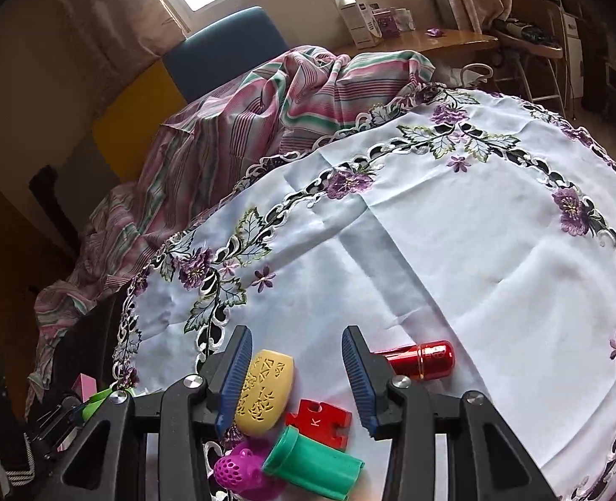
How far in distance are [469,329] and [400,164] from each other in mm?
212

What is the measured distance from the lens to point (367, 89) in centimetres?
37.1

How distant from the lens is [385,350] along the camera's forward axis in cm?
18.2

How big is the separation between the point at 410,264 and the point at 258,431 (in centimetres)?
18.7

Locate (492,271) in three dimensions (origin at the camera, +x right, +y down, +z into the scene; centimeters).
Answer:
(15.5, 1.5, 17.7)

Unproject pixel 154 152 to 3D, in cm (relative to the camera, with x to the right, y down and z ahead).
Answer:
(-42.6, -28.2, 59.9)

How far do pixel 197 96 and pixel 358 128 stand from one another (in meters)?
0.604

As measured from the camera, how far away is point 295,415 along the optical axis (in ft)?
0.542

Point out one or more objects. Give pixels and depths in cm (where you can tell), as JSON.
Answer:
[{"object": "wooden side desk", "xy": [441, 39]}, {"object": "round tabletop", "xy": [471, 242], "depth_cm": 20.1}]

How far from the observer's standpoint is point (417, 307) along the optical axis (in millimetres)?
190

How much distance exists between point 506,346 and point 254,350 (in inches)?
8.52

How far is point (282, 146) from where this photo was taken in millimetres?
418

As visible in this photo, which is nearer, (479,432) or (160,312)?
(479,432)

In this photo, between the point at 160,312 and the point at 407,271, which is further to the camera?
the point at 160,312

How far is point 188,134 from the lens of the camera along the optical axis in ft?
1.762

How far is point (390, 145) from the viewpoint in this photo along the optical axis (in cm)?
32.4

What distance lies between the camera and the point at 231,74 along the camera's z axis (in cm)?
66.1

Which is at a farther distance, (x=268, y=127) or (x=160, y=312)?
(x=268, y=127)
